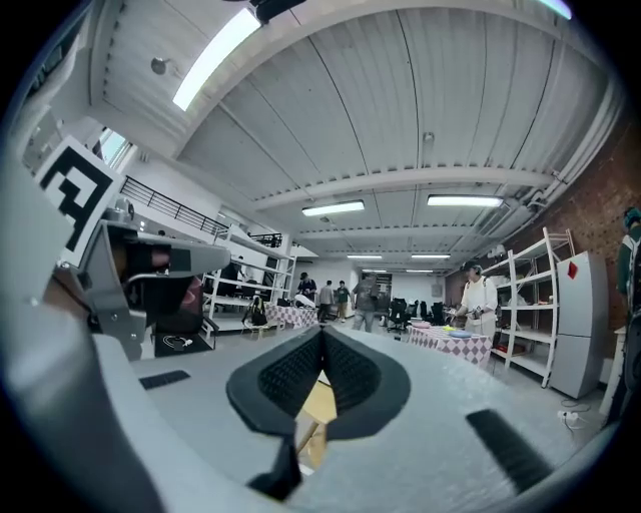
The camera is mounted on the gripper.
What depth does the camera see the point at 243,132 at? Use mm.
1551 millimetres
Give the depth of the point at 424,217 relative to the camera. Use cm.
286.4 centimetres
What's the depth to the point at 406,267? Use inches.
202.8 inches
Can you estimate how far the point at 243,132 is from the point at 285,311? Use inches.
104.0 inches
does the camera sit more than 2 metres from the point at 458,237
Yes
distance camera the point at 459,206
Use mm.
2205 millimetres
